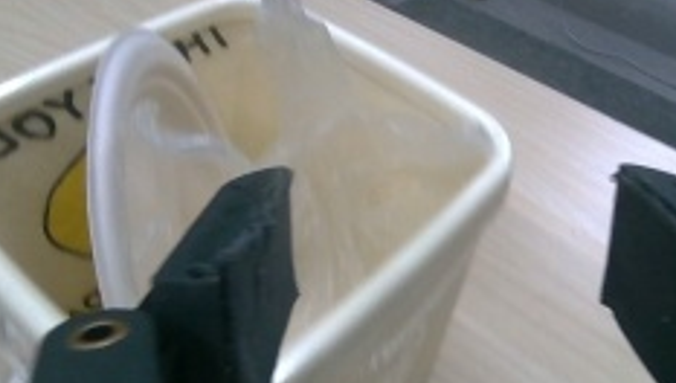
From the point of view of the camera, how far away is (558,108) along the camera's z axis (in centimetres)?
46.7

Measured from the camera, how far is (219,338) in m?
0.073

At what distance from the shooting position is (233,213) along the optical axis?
0.090 metres

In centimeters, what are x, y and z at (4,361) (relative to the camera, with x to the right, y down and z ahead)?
(-10.9, 5.6, 22.0)

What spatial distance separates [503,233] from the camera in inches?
15.01

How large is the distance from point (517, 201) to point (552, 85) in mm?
1256

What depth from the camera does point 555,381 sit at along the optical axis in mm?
315

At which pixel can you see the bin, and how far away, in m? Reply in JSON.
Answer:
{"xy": [419, 253], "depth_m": 0.184}

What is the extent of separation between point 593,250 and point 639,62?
4.812ft

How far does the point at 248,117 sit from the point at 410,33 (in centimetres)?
25.1

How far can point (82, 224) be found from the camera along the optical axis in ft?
0.946

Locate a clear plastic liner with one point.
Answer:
(343, 126)

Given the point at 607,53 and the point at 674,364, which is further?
the point at 607,53

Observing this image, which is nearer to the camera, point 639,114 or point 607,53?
point 639,114

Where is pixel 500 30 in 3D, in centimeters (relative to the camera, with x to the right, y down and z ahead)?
(45.4, -45.0, 171.0)

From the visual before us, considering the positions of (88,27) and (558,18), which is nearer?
(88,27)

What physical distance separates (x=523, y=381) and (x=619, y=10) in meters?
1.790

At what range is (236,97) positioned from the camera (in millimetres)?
313

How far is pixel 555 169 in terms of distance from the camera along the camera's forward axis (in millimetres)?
420
